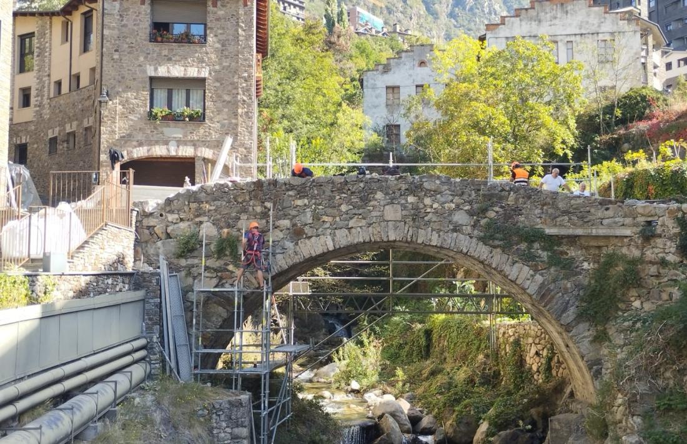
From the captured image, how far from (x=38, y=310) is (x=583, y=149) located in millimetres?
25750

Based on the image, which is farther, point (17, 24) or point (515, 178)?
point (17, 24)

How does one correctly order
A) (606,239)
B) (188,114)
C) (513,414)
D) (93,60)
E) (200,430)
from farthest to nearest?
(93,60)
(188,114)
(513,414)
(606,239)
(200,430)

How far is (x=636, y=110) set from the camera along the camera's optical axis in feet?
99.7

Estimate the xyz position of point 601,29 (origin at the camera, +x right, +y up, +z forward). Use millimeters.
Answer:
(11237, 8404, 33625)

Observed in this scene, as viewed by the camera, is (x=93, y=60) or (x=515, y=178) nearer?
(x=515, y=178)

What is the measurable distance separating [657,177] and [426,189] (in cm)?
474

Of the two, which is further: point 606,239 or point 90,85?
point 90,85

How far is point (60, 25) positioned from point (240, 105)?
1054cm

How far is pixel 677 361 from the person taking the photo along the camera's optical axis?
11586 millimetres

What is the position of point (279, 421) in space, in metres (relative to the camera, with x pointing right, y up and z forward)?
(-1.19, -3.71, 14.37)

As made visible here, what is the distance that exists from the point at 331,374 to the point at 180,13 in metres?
12.2

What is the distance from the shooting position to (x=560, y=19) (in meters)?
33.8

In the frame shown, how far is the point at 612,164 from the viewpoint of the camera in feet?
72.7

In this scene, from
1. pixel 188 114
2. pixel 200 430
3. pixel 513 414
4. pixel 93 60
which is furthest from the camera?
pixel 93 60

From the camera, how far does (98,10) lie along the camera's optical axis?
961 inches

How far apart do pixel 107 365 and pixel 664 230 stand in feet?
29.6

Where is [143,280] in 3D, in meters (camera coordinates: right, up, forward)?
(-3.22, -0.94, 12.45)

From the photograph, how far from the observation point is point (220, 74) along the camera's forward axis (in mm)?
22672

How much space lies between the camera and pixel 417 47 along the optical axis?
119ft

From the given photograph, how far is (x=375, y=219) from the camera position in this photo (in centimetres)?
1347

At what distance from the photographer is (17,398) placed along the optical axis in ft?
24.4

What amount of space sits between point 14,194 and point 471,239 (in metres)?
10.8
